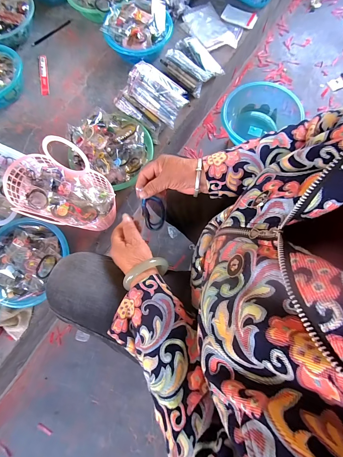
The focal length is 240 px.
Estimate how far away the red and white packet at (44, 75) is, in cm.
83.7
